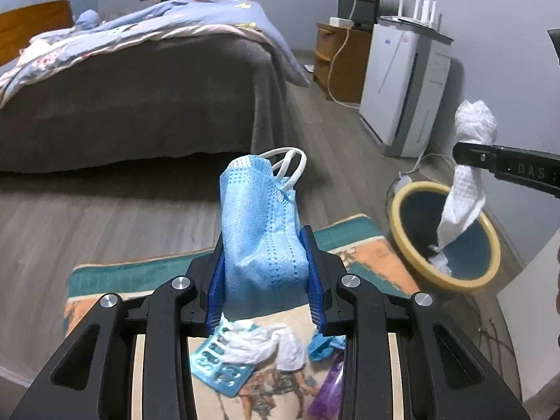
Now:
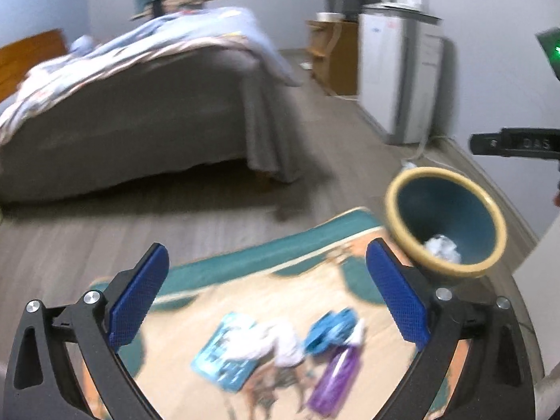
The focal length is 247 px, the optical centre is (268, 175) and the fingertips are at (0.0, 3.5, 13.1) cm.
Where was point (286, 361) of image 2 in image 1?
[286, 367]
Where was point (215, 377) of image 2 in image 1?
[211, 380]
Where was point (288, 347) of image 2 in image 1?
[290, 352]
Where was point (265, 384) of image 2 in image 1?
[264, 389]
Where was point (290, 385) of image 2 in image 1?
[289, 392]
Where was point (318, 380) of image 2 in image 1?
[319, 387]
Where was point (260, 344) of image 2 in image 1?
[260, 347]
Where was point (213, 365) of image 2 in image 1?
[209, 368]
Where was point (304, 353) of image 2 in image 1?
[305, 359]
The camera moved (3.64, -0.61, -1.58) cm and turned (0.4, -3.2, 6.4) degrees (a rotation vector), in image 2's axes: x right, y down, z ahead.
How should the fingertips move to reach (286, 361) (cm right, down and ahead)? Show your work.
In image 1: (286, 367)
Lens distortion: too large to triangulate
Estimated depth ~ 22.8 cm
Right of the camera ~ 2.1 cm
Down from the camera ~ 21.9 cm
Offset = (right, down, depth) - fingertips = (2.1, 21.9, 22.8) - (0.0, 3.5, 13.1) = (2.1, 18.4, 9.7) cm
Is that point where the fingertips would close? no
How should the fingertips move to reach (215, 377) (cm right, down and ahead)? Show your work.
In image 1: (211, 380)
Lens distortion: too large to triangulate
Estimated depth ~ 21.5 cm
Right of the camera ~ -6.4 cm
Down from the camera ~ 24.1 cm
Offset = (right, down, depth) - fingertips = (-6.4, 24.1, 21.5) - (0.0, 3.5, 13.1) = (-6.4, 20.6, 8.4) cm
Is that point where the fingertips would close? no
